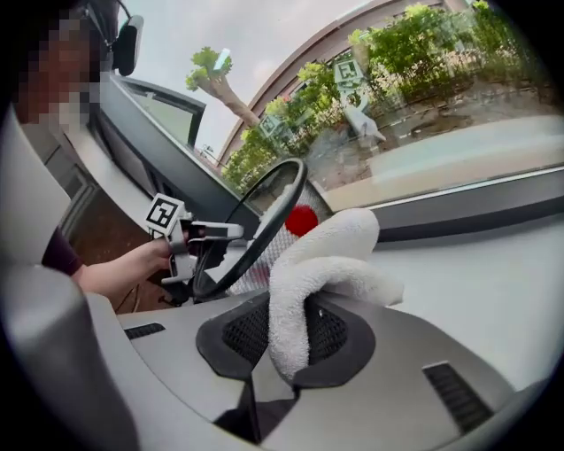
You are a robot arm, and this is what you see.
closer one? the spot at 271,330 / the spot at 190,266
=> the spot at 271,330
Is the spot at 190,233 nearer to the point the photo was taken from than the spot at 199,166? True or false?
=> true
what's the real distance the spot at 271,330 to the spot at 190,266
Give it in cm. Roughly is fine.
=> 19cm
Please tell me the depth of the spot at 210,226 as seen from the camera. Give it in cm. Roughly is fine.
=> 22cm
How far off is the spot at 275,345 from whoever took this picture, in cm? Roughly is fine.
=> 8cm
